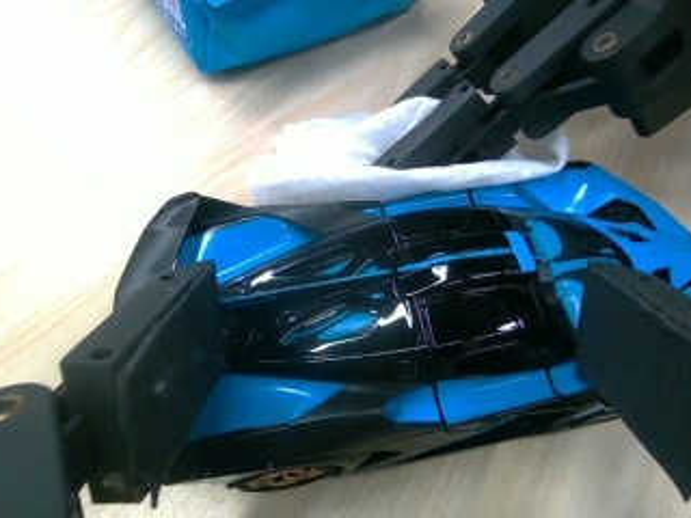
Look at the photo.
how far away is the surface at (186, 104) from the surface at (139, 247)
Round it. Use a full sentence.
The distance from the surface at (139, 247) to the surface at (186, 104) is 11 cm.

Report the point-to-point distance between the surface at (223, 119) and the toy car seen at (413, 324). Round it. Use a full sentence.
Between the surface at (223, 119) and the toy car seen at (413, 324), the distance is 13 cm.

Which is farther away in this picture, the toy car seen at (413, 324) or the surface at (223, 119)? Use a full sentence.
Comparing the toy car seen at (413, 324) with the surface at (223, 119), the object at greater depth is the surface at (223, 119).

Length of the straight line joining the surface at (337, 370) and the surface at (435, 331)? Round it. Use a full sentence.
From the surface at (337, 370) to the surface at (435, 331) it is 2 cm.

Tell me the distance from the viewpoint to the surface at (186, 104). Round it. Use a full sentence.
From the lens, the surface at (186, 104) is about 19 cm away.

